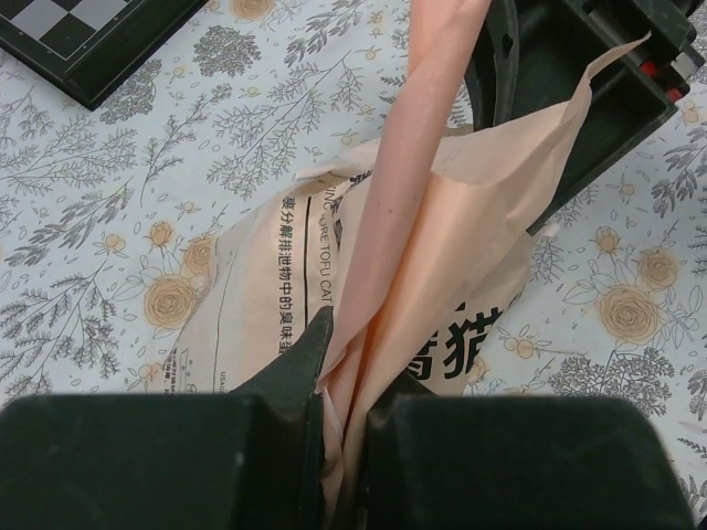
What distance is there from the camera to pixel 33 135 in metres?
0.369

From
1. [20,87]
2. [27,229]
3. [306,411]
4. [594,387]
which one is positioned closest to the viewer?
[306,411]

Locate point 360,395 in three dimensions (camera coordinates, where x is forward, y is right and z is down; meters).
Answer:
(0.081, 0.003, 0.024)

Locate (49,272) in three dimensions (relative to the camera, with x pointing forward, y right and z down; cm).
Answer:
(32.9, -22.7, 0.2)

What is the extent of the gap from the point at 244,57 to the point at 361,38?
0.347 feet

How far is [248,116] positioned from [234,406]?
0.363m

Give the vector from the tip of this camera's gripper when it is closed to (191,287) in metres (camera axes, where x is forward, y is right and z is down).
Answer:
(0.171, -0.112, -0.004)

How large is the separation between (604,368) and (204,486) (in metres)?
0.321

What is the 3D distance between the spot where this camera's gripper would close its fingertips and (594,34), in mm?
144

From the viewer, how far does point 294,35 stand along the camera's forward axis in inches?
15.26

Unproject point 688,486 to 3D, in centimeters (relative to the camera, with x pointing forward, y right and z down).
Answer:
(3.0, 2.4, 1.5)

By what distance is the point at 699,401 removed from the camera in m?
0.280

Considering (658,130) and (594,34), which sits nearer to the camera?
(594,34)

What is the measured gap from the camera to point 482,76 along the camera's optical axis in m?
0.205

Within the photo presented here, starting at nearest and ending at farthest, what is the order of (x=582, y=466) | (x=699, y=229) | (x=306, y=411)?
1. (x=582, y=466)
2. (x=306, y=411)
3. (x=699, y=229)

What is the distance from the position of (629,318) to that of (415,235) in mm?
299

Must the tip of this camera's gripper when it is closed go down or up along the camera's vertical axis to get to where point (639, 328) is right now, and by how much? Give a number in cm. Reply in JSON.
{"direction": "down", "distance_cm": 2.3}

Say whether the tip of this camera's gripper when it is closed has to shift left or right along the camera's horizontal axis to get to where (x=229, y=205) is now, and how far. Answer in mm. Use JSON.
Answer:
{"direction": "left", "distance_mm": 89}

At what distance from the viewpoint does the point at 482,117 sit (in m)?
0.207

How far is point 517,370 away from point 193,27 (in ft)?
1.322

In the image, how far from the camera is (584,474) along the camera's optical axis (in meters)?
0.030

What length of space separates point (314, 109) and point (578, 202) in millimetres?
222

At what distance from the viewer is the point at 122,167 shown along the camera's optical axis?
1.164ft

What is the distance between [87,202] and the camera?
1.136 ft

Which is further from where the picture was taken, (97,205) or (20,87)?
(20,87)

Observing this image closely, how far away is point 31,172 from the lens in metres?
0.358

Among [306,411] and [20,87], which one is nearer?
[306,411]
